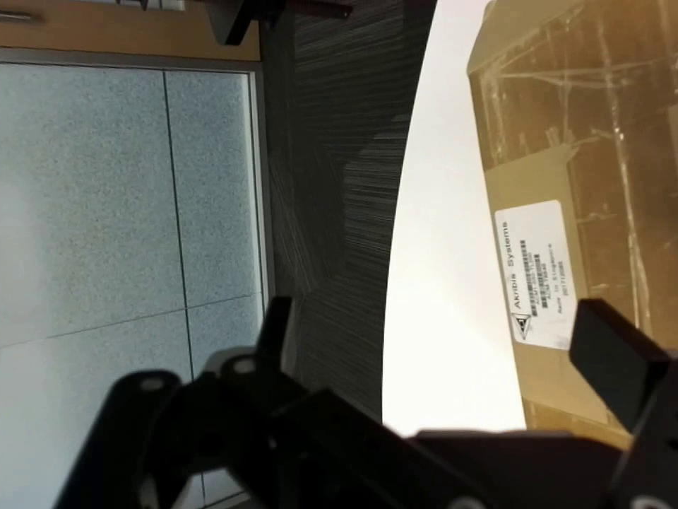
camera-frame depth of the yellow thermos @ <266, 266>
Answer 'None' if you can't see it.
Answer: None
